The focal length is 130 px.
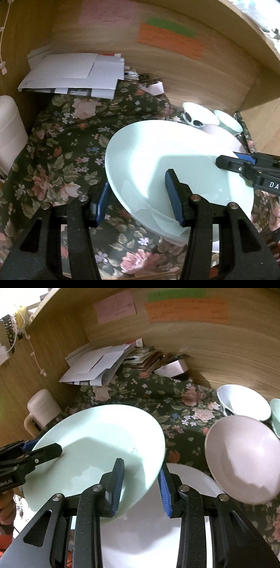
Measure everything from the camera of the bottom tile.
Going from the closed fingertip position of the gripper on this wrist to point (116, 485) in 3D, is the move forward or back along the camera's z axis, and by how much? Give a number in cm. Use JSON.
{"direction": "back", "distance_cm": 4.9}

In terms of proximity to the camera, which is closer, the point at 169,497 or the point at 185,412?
the point at 169,497

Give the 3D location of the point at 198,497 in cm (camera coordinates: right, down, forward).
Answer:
(3.4, 4.0, 6.4)

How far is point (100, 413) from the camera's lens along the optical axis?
15.8cm

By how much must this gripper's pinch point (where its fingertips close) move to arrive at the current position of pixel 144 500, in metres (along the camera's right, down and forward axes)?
(0.007, 0.070, 0.053)

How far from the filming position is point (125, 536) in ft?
0.485

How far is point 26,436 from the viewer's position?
29.7 cm

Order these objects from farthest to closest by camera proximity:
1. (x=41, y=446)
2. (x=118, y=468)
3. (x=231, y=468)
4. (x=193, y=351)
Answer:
1. (x=193, y=351)
2. (x=231, y=468)
3. (x=41, y=446)
4. (x=118, y=468)

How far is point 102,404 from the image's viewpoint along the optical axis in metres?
0.371

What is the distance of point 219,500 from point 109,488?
0.067 meters

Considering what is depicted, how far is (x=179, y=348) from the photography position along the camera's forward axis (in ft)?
0.976

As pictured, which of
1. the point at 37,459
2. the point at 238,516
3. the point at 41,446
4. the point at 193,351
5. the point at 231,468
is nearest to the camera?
the point at 238,516

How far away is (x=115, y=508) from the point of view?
67mm

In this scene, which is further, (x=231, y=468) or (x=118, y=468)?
(x=231, y=468)

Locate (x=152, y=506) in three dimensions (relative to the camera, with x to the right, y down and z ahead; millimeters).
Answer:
(19, 117, 174)

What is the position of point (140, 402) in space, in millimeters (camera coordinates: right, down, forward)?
(1, -67, 350)

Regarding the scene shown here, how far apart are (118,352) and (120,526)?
34.4 centimetres

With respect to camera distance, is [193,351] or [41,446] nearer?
[41,446]

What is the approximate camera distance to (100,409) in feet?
0.522

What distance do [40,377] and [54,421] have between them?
0.483 ft

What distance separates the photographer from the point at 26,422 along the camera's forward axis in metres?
0.260

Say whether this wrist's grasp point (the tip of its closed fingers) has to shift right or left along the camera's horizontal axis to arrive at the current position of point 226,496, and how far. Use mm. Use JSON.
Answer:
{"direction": "right", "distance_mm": 52}

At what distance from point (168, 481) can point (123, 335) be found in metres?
0.417

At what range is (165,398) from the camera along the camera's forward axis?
1.064ft

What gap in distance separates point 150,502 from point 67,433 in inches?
6.10

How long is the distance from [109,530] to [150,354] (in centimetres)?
38.1

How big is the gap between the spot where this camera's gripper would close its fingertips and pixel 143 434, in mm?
33
